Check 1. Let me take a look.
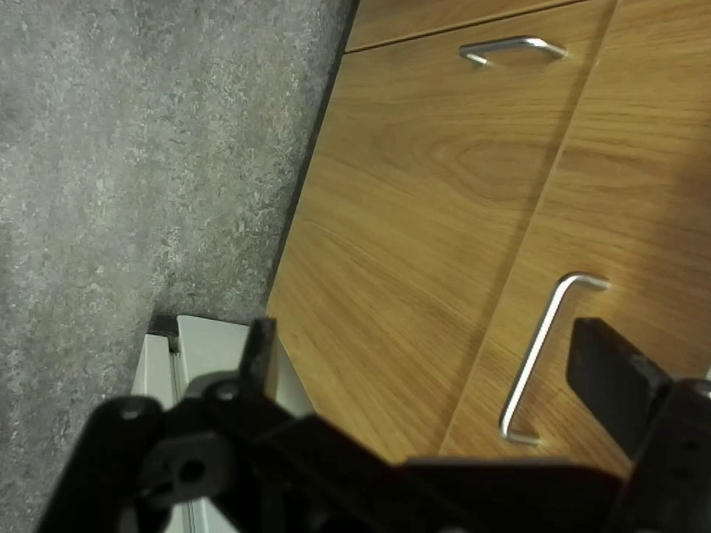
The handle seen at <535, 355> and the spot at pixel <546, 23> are 256 millimeters apart.
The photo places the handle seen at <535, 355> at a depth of 323 millimeters.
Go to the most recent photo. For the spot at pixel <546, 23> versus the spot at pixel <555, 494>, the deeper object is the spot at pixel <546, 23>.
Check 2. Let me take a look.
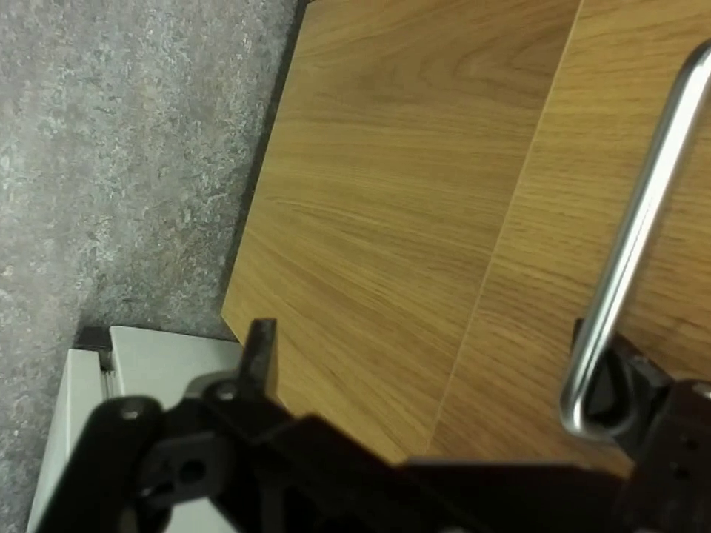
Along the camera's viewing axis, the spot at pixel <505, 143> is 343 millimeters out.
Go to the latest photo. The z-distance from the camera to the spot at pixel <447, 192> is 382 millimeters.
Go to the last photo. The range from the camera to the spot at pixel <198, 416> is 111 millimeters.
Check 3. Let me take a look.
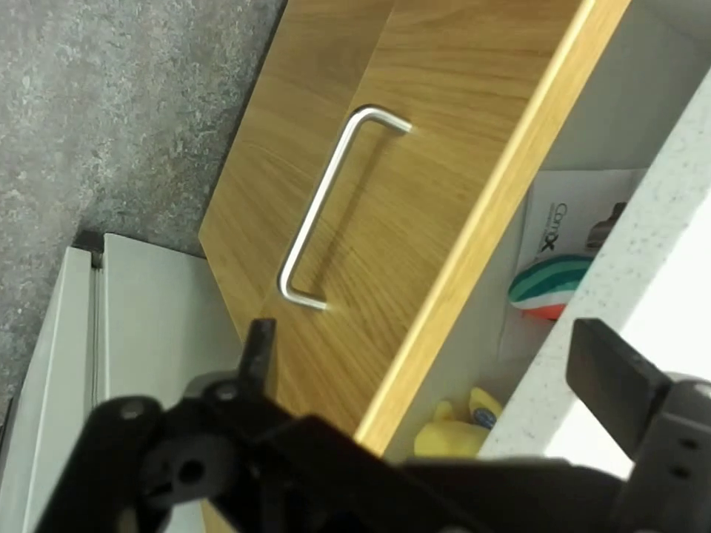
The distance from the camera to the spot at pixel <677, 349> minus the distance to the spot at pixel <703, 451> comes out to 144 millimeters.
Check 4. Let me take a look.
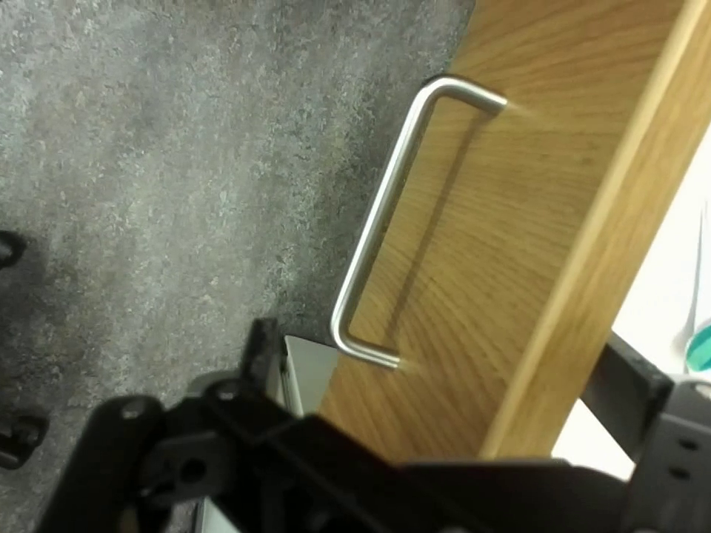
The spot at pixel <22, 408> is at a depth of 961 millimeters.
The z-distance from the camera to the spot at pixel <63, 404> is 970 millimeters.
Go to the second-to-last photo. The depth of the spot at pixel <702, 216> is 215 millimeters.
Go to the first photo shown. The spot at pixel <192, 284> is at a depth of 1002 millimeters.
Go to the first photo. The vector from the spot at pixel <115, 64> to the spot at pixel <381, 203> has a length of 559 millimeters.
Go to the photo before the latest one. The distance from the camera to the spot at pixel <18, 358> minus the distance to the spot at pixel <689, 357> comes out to 745 millimeters.
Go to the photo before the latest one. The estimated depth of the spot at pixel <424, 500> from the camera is 77 millimeters.
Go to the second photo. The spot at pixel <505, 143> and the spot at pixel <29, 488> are 884 millimeters apart.
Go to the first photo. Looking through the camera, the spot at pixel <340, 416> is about 583 millimeters away.
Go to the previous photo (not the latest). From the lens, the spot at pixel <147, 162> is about 937 millimeters away.
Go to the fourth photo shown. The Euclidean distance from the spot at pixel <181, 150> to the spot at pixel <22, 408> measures 563 millimeters.
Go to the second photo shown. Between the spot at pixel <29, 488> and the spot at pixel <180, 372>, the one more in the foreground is the spot at pixel <180, 372>.
